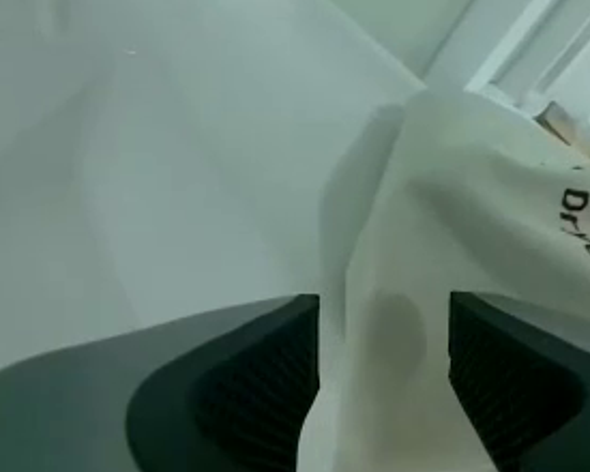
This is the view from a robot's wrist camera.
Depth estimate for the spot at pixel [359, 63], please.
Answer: ~27.1 centimetres
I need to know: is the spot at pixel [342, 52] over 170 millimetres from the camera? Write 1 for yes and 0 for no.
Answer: 1
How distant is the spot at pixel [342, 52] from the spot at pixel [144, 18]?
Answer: ~17.9 centimetres
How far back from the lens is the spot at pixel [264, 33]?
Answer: ~27.1 centimetres
